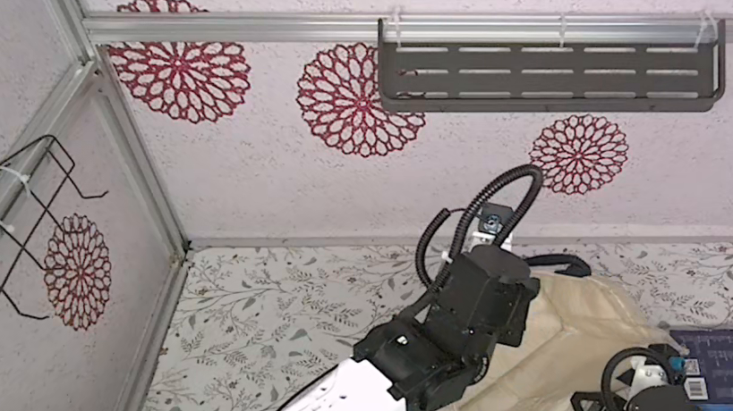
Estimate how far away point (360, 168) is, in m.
1.15
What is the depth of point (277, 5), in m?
0.94
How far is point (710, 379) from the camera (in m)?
0.97
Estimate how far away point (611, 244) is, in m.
1.25
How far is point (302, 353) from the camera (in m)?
1.08
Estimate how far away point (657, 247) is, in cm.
124.0
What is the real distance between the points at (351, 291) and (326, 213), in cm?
16.3
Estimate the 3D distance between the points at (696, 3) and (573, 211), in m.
0.41
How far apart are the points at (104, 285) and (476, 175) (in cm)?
63.2
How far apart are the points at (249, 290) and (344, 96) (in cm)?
37.8
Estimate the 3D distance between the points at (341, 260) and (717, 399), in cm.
67.9
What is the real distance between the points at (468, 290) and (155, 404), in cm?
68.4
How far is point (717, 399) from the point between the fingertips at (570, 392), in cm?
24.6
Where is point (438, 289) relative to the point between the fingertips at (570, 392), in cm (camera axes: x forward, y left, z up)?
-15.8, 16.4, 12.8
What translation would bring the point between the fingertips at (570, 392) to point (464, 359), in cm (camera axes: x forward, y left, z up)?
-28.3, 13.5, 6.5
